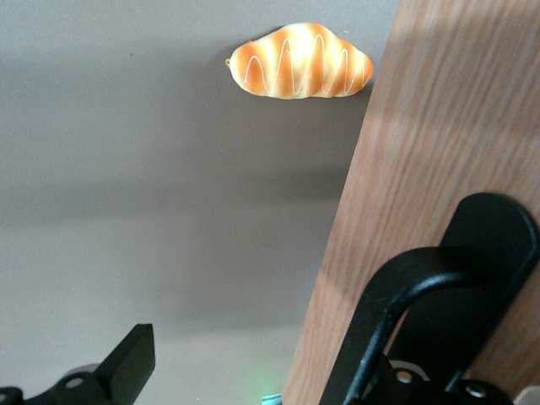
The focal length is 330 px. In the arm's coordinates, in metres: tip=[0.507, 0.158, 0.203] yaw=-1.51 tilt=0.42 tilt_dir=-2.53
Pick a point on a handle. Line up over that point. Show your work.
Handle: pixel (422, 288)
Where the gripper would land: (212, 160)
Gap right in the picture ≈ 0.046 m
Gap up in the picture ≈ 0.055 m, ignoring height (the point only appears below the landing spot because of the viewpoint)
Picture right, in the arm's axes = (cos(yaw), sin(yaw)) = (cos(-1.51), sin(-1.51)) = (0.061, -0.998)
Picture up, in the arm's axes = (-sin(yaw), cos(yaw)) = (0.998, 0.061)
Move = gap right × picture right + gap up × picture up = 0.046 × (0.061, -0.998) + 0.055 × (0.998, 0.061) = (0.058, -0.043) m
Goal = tip + move = (0.507, 0.158) + (0.058, -0.043) = (0.565, 0.115) m
Distance to move = √(0.058² + (-0.043)²) = 0.072 m
Lined up before moving (within 0.02 m)? 0.072 ≥ 0.02, so no
